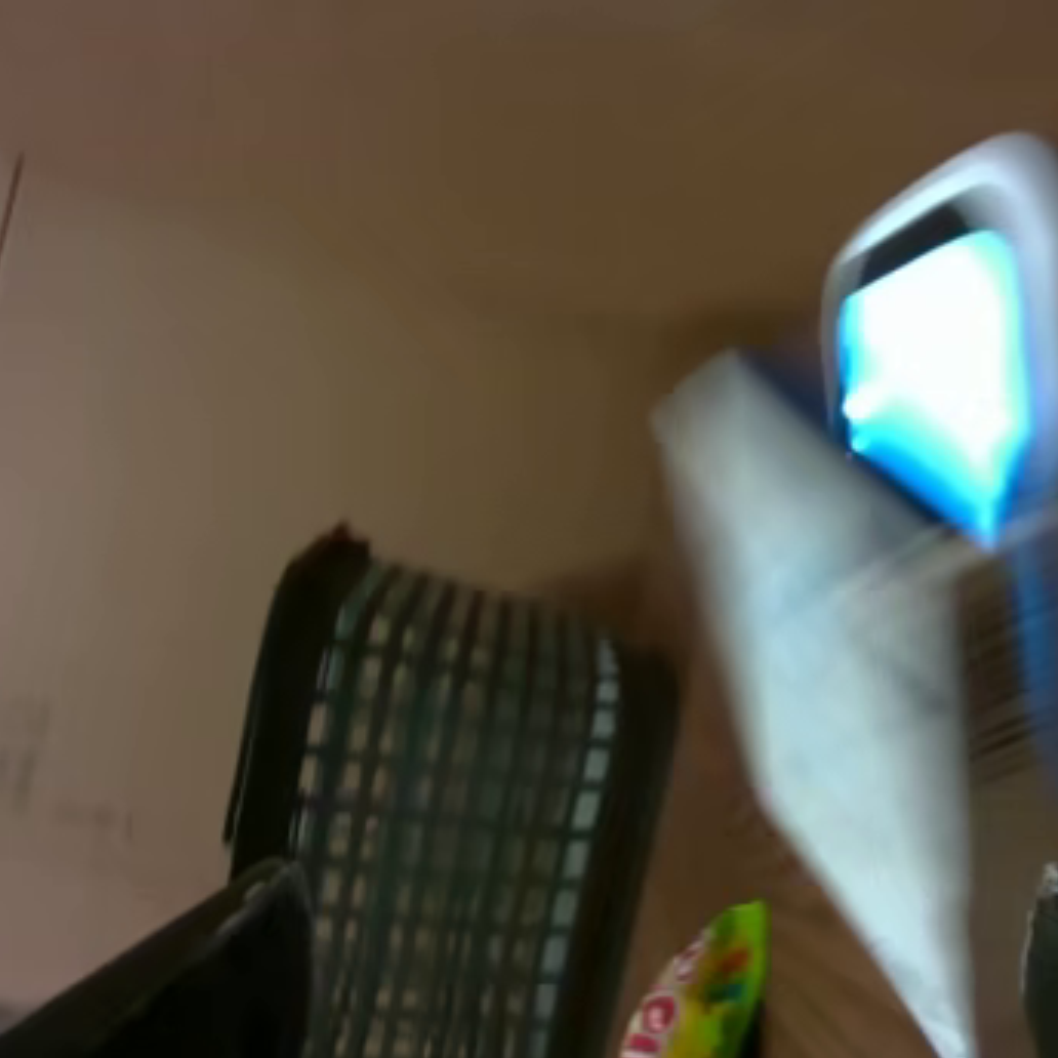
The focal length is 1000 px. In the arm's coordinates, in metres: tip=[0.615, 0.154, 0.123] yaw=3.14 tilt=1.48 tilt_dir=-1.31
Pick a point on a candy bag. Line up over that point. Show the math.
Candy bag: pixel (696, 1013)
Going straight down, the gripper lands: right of the image
Gap right in the image ≈ -0.308 m
Gap up in the image ≈ 0.143 m
Image right, in the arm's axes = (cos(yaw), sin(yaw)) = (cos(3.14), sin(3.14)) = (-1.000, 0.002)
Image up, in the arm's axes = (-sin(yaw), cos(yaw)) = (-0.002, -1.000)
Move = gap right × image right + gap up × image up = -0.308 × (-1.000, 0.002) + 0.143 × (-0.002, -1.000) = (0.308, -0.144) m
Goal = tip + move = (0.615, 0.154) + (0.308, -0.144) = (0.923, 0.010) m
Distance to move = √(0.308² + (-0.144)²) = 0.340 m
Lined up before moving (within 0.02 m)? 0.340 ≥ 0.02, so no
